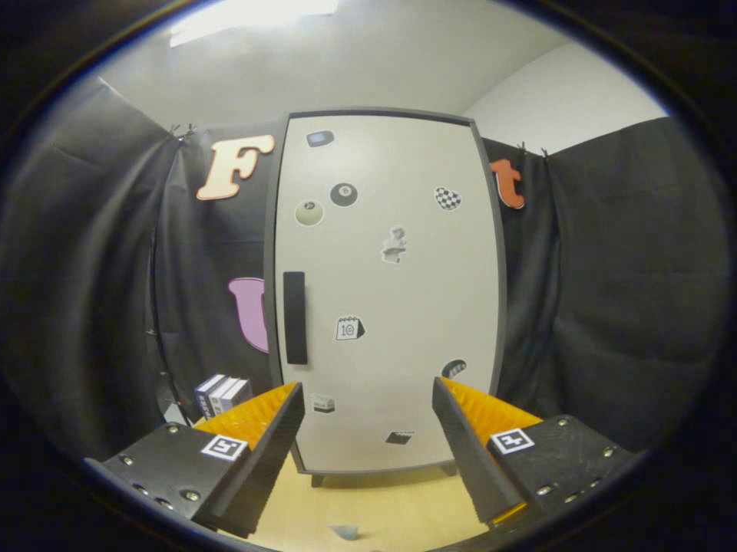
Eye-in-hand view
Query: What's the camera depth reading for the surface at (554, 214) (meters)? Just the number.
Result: 0.964
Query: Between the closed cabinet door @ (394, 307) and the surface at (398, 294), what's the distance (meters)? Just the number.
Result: 0.022
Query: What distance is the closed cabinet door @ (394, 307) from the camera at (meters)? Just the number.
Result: 0.353
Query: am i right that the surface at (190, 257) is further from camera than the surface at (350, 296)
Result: Yes
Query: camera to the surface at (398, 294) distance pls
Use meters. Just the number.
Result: 0.353
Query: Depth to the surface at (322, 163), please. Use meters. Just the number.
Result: 0.356
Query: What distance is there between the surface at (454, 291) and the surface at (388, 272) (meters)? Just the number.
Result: 0.105
